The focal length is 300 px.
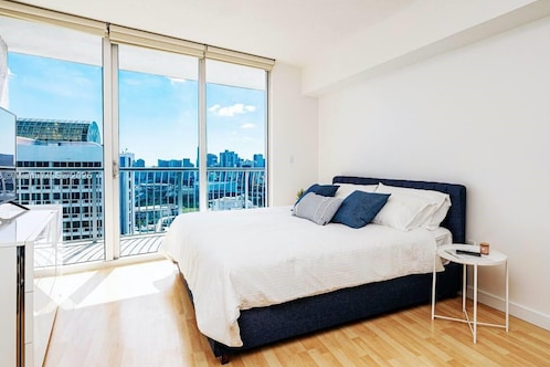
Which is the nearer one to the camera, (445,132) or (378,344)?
(378,344)

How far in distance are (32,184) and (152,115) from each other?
147 centimetres

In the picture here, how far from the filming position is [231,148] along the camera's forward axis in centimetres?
445

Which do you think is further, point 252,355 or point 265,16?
point 265,16

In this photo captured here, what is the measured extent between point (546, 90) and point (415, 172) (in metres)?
1.28

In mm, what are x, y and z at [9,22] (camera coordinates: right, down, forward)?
(-2567, -1574, 3201)

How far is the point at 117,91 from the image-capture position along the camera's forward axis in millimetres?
3632

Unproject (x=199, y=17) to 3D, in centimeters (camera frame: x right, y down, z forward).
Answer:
(-73, -165, 305)

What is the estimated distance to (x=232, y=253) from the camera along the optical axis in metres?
1.87

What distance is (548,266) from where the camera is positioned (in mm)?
1951

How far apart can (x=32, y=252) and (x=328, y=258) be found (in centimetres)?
157

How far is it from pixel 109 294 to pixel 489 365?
9.67 feet

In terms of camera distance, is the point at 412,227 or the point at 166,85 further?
the point at 166,85

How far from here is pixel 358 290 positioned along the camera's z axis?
2.11 meters

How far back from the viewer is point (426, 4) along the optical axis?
8.01 feet

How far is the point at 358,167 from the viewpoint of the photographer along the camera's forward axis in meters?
3.84

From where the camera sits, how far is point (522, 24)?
2.03m

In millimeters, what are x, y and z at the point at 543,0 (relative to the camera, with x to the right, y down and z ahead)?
(1675, -1138, 1696)

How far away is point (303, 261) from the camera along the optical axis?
1905 mm

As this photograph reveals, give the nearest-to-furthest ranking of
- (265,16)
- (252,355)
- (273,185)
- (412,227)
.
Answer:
(252,355)
(412,227)
(265,16)
(273,185)

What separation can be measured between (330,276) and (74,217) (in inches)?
133

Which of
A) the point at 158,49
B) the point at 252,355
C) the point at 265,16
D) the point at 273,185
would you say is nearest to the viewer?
the point at 252,355

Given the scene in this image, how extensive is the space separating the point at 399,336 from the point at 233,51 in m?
3.65
